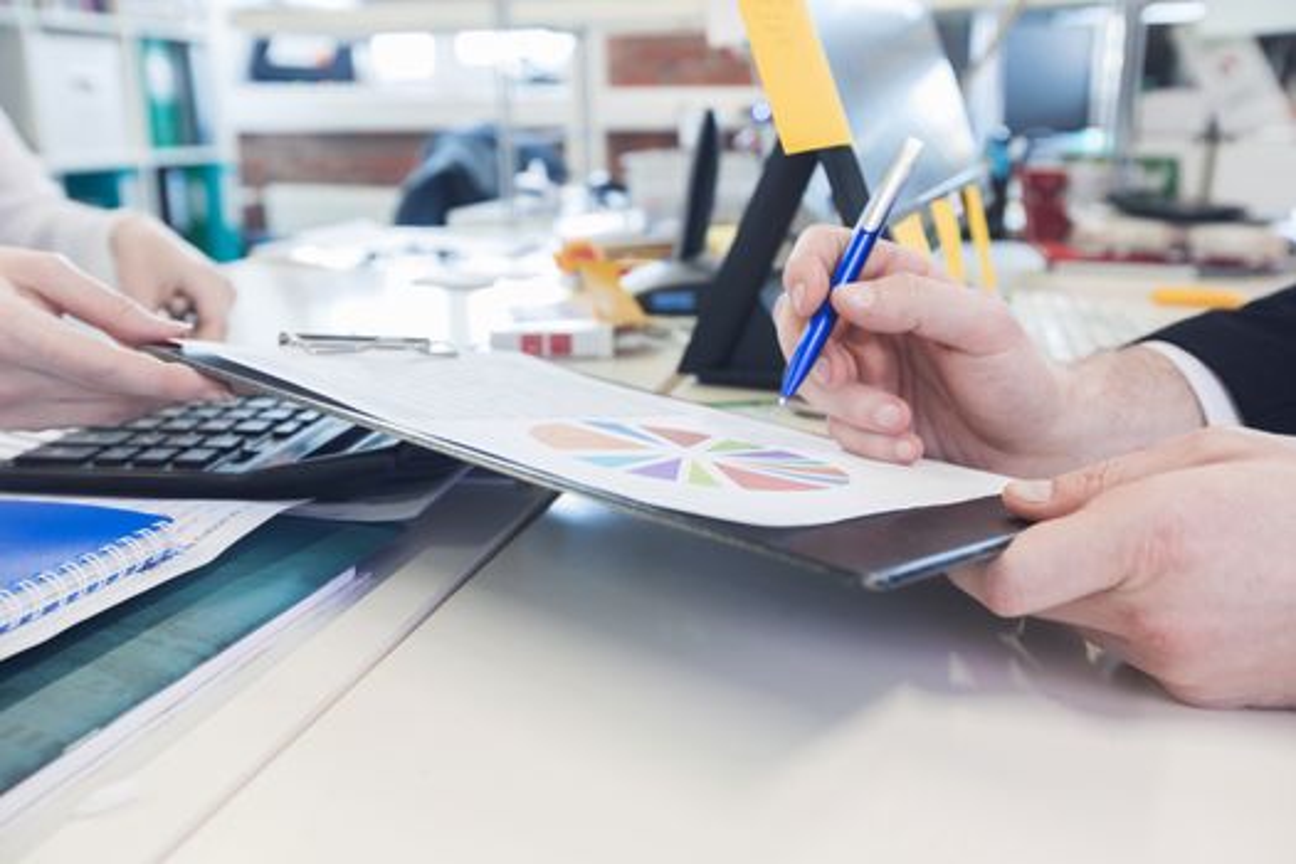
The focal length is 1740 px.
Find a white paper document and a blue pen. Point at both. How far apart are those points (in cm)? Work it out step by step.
White paper document: at (615, 438), depth ≈ 61.6 cm
Blue pen: at (850, 267), depth ≈ 65.6 cm
Offset across the image ≈ 10.8 cm
Depth offset = 65.6 - 61.6 = 4.0 cm
Distance = sqrt(offset across the image^2 + depth offset^2) = sqrt(10.8^2 + 4.0^2) = 11.5 cm
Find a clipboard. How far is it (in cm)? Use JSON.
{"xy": [798, 546], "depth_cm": 50.5}
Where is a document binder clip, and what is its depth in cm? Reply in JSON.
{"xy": [366, 344], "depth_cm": 74.2}
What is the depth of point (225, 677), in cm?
54.4
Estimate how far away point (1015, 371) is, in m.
0.69
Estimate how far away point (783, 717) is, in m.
0.54
